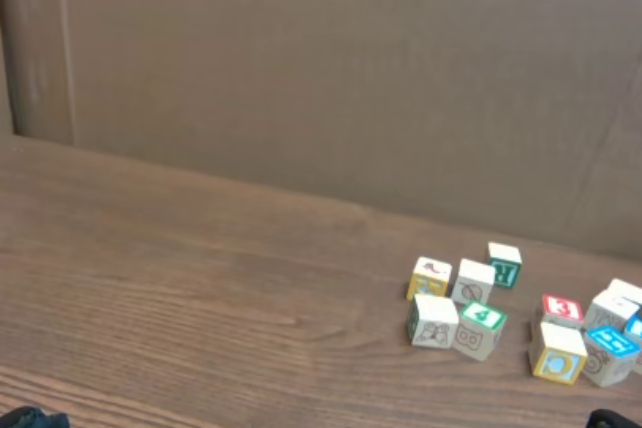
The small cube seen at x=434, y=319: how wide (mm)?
35

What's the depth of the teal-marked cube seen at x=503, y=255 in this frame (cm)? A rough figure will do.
49

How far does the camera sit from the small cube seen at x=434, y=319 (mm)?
386

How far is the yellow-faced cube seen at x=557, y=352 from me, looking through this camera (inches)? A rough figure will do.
15

